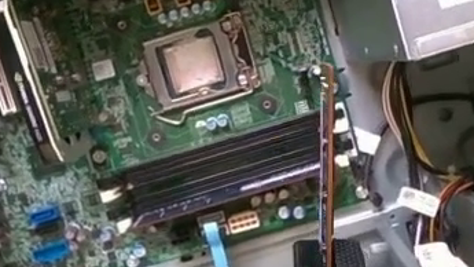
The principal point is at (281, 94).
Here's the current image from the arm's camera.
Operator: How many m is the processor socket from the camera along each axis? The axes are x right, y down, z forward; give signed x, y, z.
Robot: (-0.052, -0.017, 0.347)
